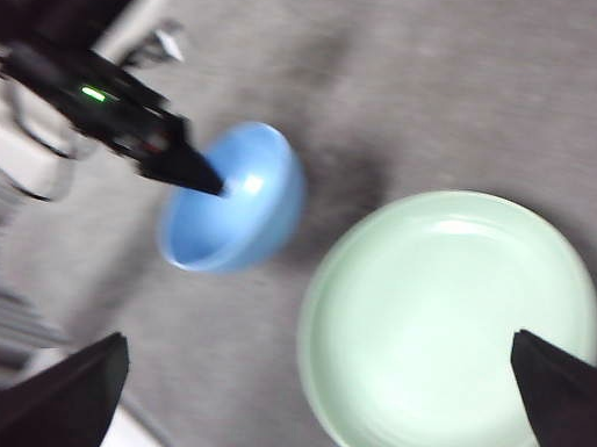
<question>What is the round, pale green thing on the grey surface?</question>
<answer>It looks like a plate.</answer>
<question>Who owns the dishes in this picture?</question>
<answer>I can't tell who owns them from the photo.</answer>
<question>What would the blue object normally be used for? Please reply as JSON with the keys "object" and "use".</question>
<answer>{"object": "bowl", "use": "holding or serving food"}</answer>
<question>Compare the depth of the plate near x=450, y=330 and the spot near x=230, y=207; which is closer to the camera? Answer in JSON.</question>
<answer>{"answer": "plate"}</answer>
